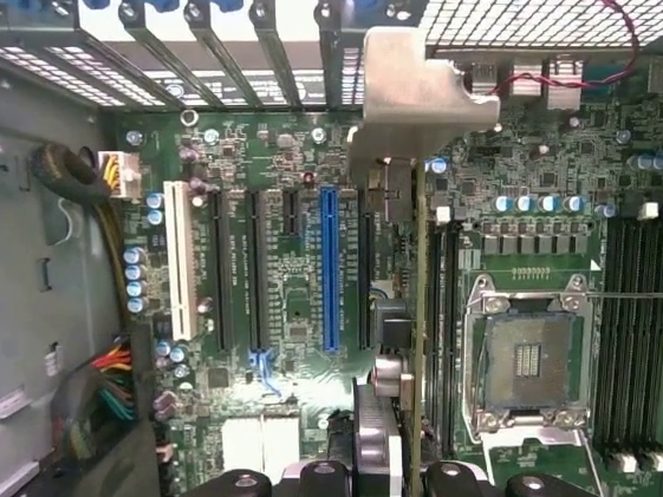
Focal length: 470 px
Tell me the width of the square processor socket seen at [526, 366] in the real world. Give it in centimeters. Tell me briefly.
Around 5.4cm across.
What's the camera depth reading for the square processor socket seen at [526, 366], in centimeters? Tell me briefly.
Estimated at 27.5cm.
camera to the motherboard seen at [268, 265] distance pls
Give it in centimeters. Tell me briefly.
26.3cm or so.
